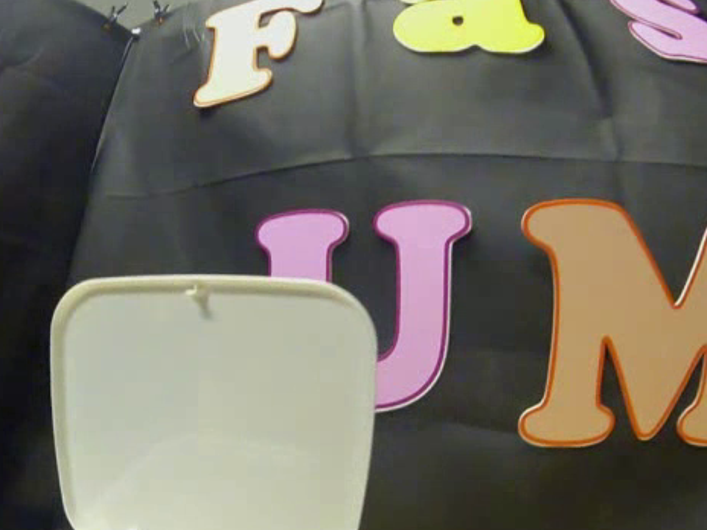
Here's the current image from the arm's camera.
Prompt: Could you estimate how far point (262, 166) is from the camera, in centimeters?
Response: 80.3 cm from the camera.

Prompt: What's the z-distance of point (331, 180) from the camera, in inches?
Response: Its depth is about 29.5 in.

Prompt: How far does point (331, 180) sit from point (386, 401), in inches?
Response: The distance is about 14.4 in.

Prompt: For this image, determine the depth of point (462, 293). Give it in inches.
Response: Roughly 25.1 in from the viewpoint.

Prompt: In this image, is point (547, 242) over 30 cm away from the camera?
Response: Yes

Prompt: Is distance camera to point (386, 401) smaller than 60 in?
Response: Yes

